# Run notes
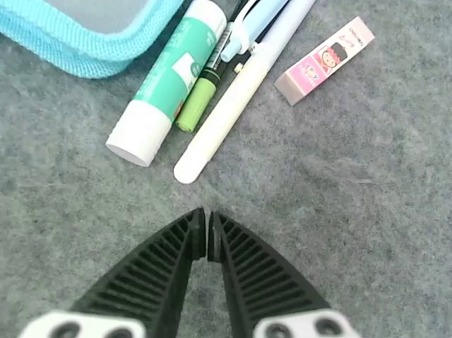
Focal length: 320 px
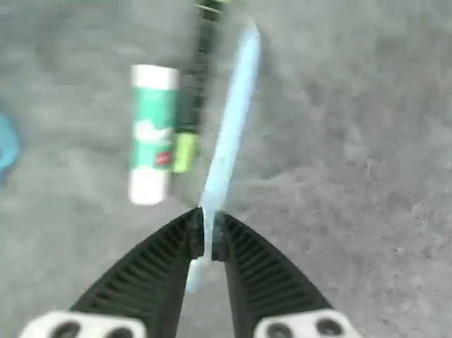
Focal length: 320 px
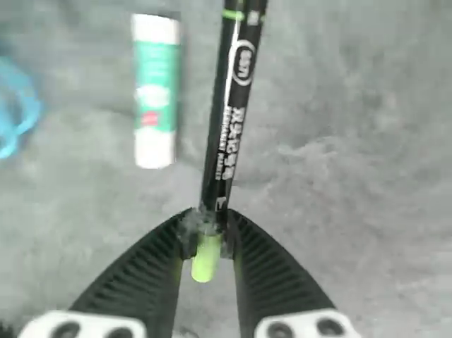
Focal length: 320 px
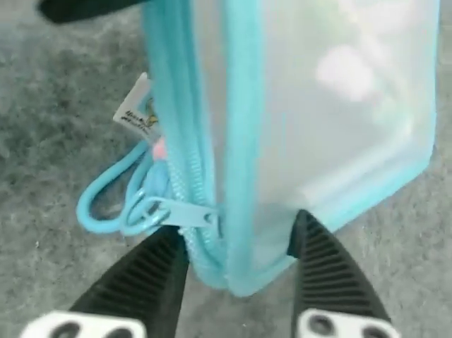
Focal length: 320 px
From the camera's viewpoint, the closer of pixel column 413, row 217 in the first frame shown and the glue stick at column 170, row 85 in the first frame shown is the glue stick at column 170, row 85 in the first frame shown.
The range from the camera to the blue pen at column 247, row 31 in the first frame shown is 15.7 cm.
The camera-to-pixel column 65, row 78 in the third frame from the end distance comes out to 18.7 cm.
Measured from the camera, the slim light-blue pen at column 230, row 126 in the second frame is 19.4 cm away.
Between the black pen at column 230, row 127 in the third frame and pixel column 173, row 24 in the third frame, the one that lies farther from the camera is pixel column 173, row 24 in the third frame.
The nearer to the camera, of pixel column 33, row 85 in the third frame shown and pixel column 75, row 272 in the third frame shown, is pixel column 33, row 85 in the third frame shown.
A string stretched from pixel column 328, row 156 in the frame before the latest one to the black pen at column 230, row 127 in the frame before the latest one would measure 12.9 cm.
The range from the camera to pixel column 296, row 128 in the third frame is 20.6 cm.
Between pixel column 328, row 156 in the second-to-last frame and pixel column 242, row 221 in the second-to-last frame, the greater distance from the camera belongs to pixel column 328, row 156 in the second-to-last frame.
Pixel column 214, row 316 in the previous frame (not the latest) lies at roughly 24.7 cm from the camera.
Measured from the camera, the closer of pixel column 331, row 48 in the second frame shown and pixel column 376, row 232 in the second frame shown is pixel column 331, row 48 in the second frame shown.
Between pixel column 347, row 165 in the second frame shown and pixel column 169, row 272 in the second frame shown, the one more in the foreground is pixel column 169, row 272 in the second frame shown.
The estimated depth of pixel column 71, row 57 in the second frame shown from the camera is 18.4 cm.
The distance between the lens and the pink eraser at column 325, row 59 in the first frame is 16.5 cm.
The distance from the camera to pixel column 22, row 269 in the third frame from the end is 22.0 cm.
